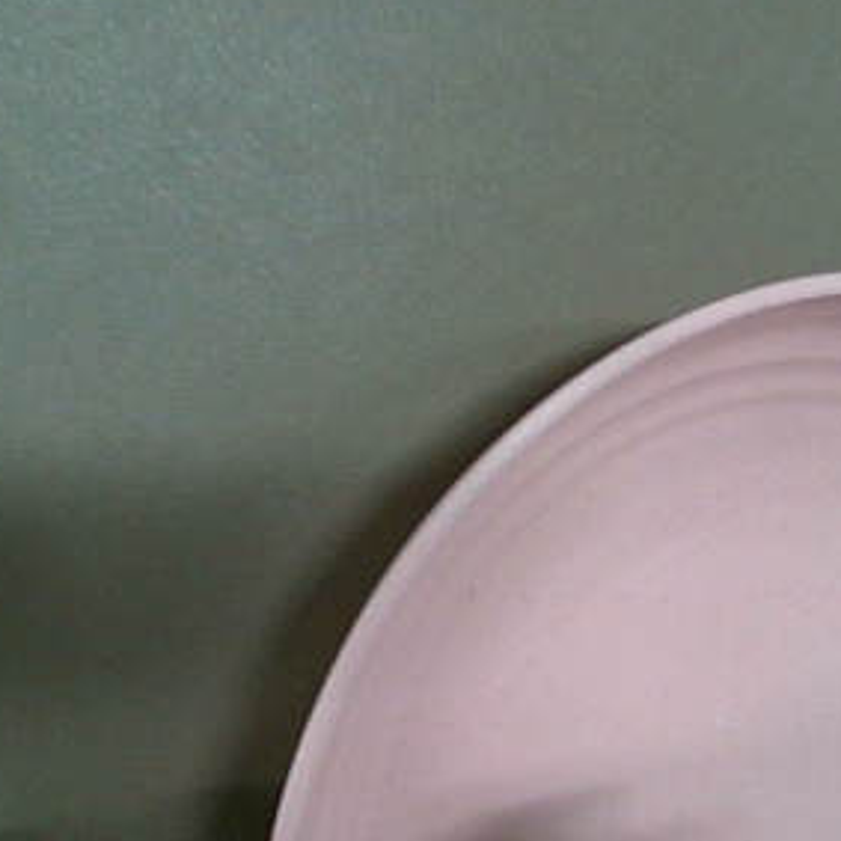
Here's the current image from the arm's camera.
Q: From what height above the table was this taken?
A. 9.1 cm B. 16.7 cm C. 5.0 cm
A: B
